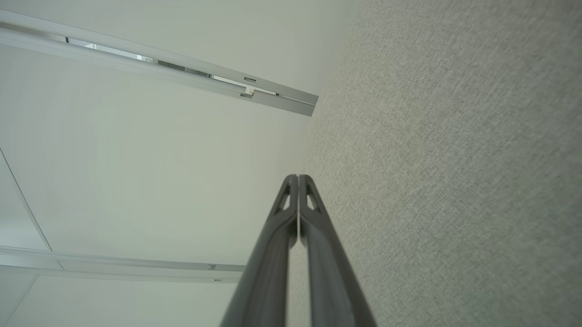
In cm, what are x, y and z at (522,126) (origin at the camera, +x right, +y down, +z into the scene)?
(12.2, -1.8, 11.3)

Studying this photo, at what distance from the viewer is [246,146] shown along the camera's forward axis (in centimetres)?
81.6

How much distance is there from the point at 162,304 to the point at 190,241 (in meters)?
0.366

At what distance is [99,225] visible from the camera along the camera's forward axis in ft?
3.050

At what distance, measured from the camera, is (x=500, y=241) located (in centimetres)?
11.4

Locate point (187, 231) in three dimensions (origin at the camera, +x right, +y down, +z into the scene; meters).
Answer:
(-0.481, 0.331, 1.053)

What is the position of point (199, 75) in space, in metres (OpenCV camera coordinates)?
(-0.265, -0.255, 0.660)

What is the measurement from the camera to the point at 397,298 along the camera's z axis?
167 millimetres

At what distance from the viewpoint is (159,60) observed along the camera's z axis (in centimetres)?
62.9

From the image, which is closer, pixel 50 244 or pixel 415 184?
pixel 415 184

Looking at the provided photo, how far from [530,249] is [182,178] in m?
0.934

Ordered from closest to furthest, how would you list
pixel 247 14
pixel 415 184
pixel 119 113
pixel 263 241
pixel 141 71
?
pixel 263 241 < pixel 415 184 < pixel 247 14 < pixel 141 71 < pixel 119 113

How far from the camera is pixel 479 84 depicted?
13.6cm

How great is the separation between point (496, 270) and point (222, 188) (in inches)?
35.31

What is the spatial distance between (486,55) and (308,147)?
0.941 feet

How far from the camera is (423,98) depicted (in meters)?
0.175

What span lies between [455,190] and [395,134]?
7.0 centimetres

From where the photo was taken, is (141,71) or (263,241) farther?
(141,71)

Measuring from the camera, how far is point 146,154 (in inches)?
31.22

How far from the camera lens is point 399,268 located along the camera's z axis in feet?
0.553

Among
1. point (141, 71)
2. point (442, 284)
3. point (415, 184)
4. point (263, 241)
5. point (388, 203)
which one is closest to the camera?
point (263, 241)

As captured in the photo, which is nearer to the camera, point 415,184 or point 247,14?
point 415,184

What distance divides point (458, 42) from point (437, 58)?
17mm
